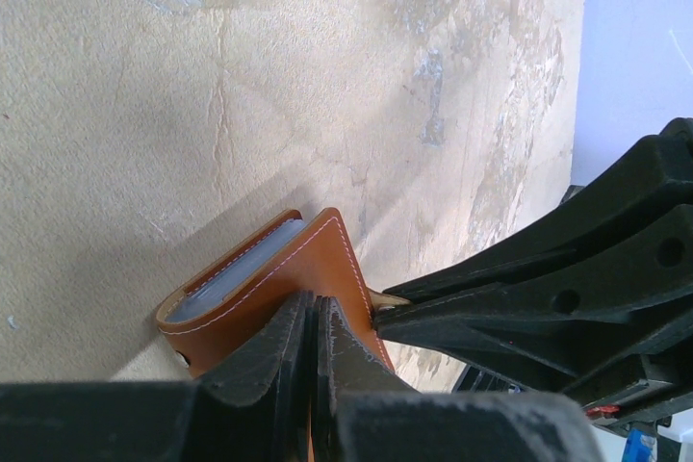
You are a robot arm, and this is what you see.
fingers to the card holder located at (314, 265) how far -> 14 mm.
